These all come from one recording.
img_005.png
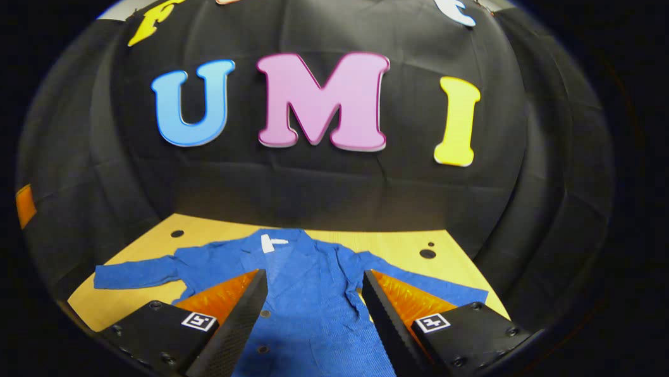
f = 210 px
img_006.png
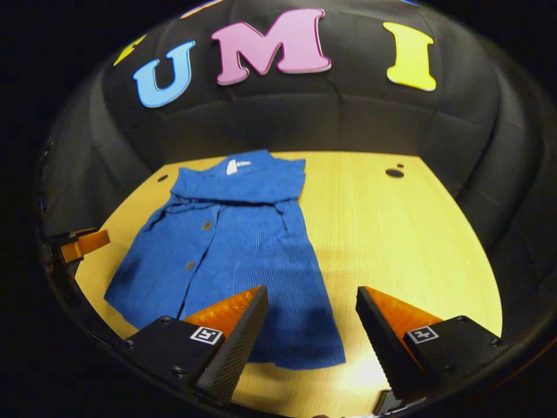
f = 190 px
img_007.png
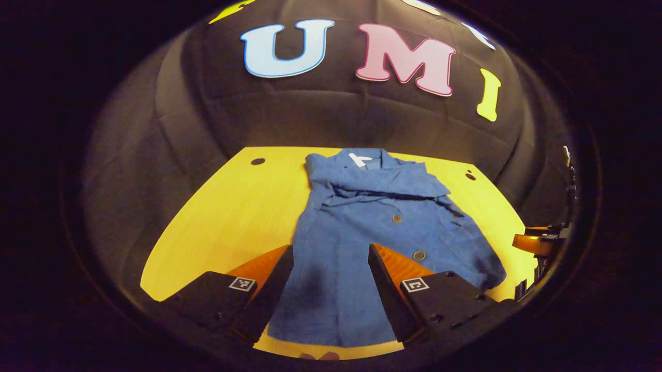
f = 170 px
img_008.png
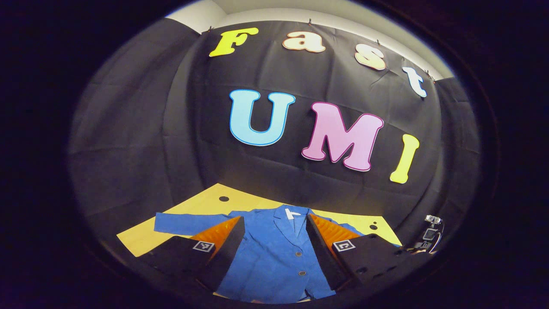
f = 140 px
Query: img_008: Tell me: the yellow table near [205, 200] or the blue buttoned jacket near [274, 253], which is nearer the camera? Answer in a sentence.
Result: For the yellow table near [205, 200] versus the blue buttoned jacket near [274, 253], closer to the camera is the blue buttoned jacket.
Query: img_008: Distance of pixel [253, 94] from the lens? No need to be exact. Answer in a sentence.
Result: Along the camera's viewing axis, pixel [253, 94] is 626 mm out.
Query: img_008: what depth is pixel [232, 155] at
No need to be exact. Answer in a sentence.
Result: The camera sees pixel [232, 155] at a depth of 747 mm.
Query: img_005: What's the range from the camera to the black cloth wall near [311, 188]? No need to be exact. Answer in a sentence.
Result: The depth of the black cloth wall near [311, 188] is 614 mm.
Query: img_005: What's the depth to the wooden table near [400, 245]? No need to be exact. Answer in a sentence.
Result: The z-distance from the camera to the wooden table near [400, 245] is 608 mm.
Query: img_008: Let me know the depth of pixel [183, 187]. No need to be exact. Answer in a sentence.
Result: The scene depth at pixel [183, 187] is 812 mm.
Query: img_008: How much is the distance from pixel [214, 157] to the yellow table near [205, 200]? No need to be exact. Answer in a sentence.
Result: As the crow flies, pixel [214, 157] to the yellow table near [205, 200] is 297 mm.
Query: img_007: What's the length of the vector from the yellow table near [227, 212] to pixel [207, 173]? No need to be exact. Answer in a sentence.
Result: A string stretched from the yellow table near [227, 212] to pixel [207, 173] would measure 527 mm.
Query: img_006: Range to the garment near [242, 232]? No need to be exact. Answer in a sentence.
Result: The depth of the garment near [242, 232] is 324 mm.
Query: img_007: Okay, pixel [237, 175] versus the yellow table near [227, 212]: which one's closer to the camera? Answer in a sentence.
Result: Of pixel [237, 175] and the yellow table near [227, 212], the one in front from the camera's view is the yellow table near [227, 212].
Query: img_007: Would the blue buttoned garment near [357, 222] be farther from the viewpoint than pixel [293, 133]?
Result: no
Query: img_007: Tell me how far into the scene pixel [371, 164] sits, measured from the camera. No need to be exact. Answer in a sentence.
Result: Pixel [371, 164] lies at roughly 515 mm from the camera.
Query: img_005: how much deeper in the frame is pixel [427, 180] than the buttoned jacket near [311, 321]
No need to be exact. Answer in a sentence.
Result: Relative to the camera, pixel [427, 180] is deeper than the buttoned jacket near [311, 321] by 282 mm.
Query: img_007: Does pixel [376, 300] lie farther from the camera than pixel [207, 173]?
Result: no
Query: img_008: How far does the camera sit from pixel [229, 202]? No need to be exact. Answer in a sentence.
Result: Pixel [229, 202] appears at a camera distance of 668 mm.
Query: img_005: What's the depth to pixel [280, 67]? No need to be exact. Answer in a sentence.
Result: The camera sees pixel [280, 67] at a depth of 448 mm.
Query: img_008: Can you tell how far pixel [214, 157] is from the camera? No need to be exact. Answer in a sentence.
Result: The distance from the camera to pixel [214, 157] is 787 mm.
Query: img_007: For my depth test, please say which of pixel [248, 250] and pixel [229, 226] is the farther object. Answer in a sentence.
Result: Of pixel [248, 250] and pixel [229, 226], the one farther from the camera is pixel [229, 226].
